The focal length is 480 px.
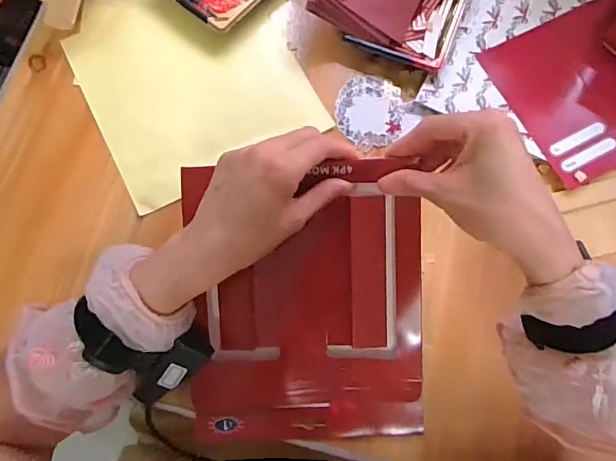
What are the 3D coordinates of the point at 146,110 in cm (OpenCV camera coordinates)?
(-16.3, -12.1, 48.8)

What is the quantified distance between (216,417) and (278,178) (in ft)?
0.72

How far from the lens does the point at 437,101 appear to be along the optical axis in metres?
0.50

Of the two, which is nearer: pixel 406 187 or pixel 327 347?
pixel 406 187

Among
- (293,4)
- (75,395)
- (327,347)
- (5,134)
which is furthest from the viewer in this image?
(293,4)

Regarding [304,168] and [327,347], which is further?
[327,347]

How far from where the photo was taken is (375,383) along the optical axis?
1.341ft

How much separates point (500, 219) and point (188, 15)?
0.40 meters

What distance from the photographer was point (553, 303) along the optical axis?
1.006ft

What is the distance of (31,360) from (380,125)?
37.3 centimetres

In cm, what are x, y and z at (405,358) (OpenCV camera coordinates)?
(8.1, 10.6, 40.2)

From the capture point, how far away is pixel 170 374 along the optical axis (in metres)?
0.38

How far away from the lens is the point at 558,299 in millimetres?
303

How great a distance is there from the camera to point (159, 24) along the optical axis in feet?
1.67

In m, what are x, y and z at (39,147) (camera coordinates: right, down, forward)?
(-0.272, -0.084, 0.488)

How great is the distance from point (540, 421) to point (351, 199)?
0.676ft

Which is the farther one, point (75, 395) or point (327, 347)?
point (327, 347)

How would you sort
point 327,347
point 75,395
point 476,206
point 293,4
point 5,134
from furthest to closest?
1. point 293,4
2. point 5,134
3. point 327,347
4. point 75,395
5. point 476,206

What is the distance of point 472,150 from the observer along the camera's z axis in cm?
32.2

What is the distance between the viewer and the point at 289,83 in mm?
510

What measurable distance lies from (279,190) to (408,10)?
301mm

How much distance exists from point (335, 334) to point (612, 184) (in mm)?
320

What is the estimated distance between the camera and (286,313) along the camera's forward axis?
409mm
